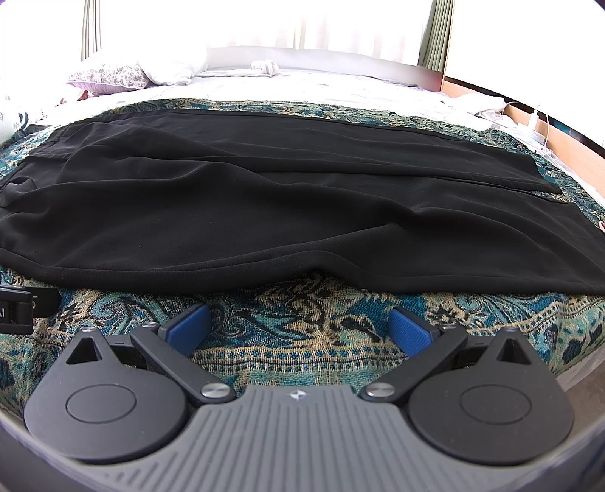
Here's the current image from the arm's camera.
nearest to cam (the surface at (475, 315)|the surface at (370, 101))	The surface at (475, 315)
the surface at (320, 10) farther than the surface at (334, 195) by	1034 mm
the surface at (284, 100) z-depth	640 mm
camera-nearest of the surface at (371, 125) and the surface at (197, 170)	The surface at (197, 170)
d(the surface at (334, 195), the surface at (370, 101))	665 mm
